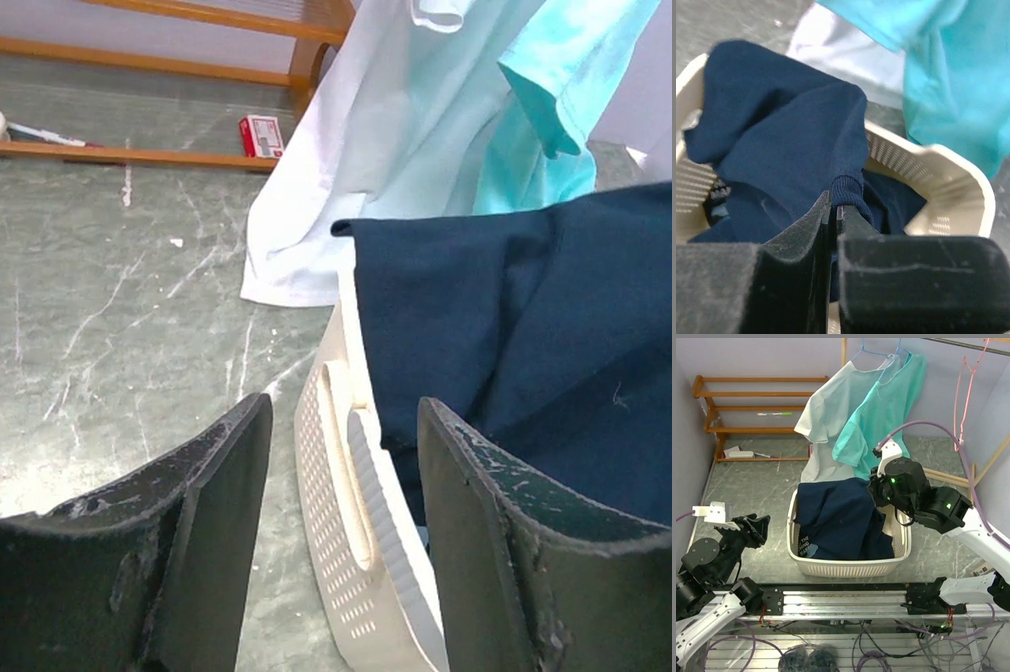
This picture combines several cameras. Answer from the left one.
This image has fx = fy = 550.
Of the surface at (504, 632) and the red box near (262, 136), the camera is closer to the surface at (504, 632).
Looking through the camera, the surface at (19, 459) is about thirty-nine centimetres away.
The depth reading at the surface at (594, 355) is thirty-one centimetres.
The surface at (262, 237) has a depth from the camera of fifty-three centimetres.
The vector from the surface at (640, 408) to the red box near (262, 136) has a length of fifty centimetres.
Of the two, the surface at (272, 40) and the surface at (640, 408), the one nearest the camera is the surface at (640, 408).
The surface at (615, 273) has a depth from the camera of thirty-one centimetres.
